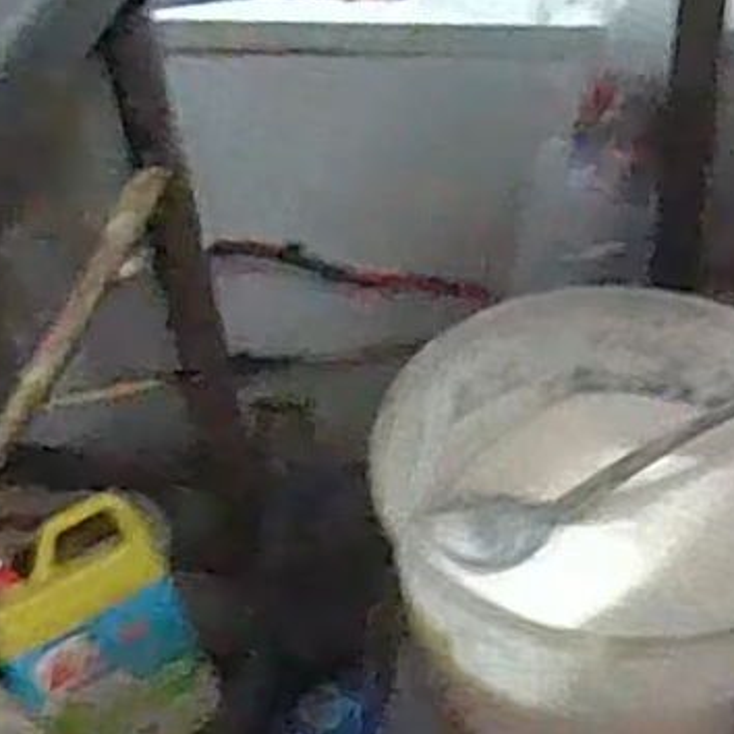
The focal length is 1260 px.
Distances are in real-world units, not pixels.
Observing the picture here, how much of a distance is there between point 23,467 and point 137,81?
34.1 cm

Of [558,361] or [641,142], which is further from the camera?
[641,142]

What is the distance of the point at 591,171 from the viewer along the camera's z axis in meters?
0.755

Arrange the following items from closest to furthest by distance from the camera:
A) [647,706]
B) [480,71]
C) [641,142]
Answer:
[647,706]
[641,142]
[480,71]

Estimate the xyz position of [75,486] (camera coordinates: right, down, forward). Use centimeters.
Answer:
(-23.5, 9.6, 104.0)

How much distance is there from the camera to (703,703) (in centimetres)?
50.6

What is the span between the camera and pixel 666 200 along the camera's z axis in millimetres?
723

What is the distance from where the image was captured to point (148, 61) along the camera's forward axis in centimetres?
81.5

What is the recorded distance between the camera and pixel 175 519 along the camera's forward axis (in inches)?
41.94

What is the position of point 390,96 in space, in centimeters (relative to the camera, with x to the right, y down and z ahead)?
(1.9, -21.3, 97.7)

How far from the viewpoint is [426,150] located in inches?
39.67

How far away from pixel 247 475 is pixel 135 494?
9.2cm

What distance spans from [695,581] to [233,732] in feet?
1.940

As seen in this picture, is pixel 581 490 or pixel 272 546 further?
pixel 272 546

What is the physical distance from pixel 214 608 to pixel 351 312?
27.5 cm

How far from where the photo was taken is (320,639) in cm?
107.7

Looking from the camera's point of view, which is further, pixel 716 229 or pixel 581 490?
pixel 716 229

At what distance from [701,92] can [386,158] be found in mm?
350

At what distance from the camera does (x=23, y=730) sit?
0.884 meters

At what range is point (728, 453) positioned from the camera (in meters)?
0.591

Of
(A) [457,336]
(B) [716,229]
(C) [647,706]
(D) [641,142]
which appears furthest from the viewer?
(B) [716,229]

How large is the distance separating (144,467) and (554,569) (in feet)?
1.744

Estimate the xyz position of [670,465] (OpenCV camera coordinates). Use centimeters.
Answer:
(14.5, 4.7, 60.2)
